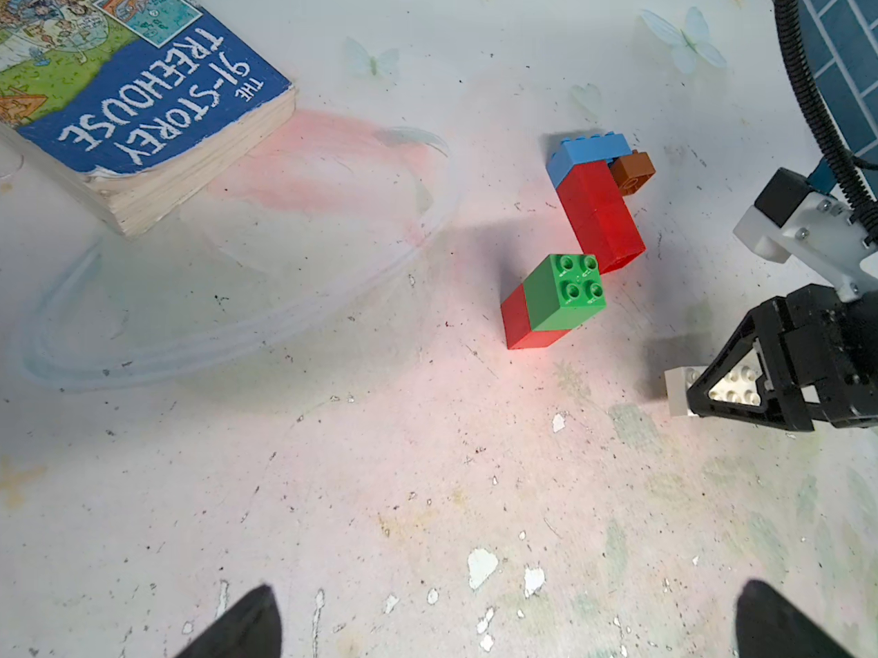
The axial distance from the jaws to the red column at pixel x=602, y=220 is 28.4 cm.
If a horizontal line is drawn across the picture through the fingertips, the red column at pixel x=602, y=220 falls above it.
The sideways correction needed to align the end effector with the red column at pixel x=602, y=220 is 7.1 cm to the right.
